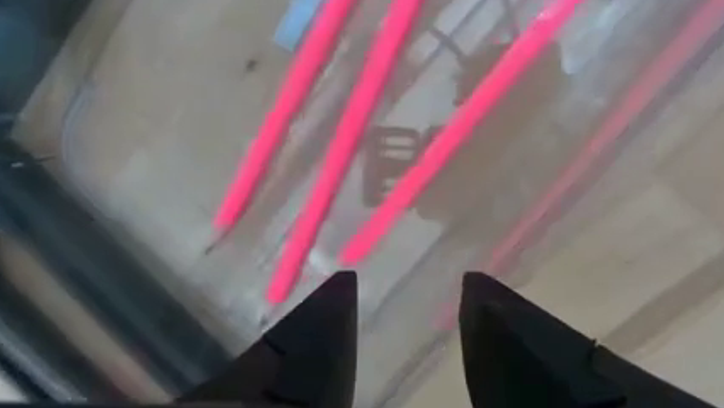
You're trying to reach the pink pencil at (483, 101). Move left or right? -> right
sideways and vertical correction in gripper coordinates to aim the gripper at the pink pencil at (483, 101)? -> right 3.1 centimeters; up 2.5 centimeters
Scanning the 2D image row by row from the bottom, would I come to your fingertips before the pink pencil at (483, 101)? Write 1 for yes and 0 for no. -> 1
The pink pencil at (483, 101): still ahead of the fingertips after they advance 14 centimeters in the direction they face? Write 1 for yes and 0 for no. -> 0
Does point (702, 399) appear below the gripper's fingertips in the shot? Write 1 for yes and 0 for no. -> 1
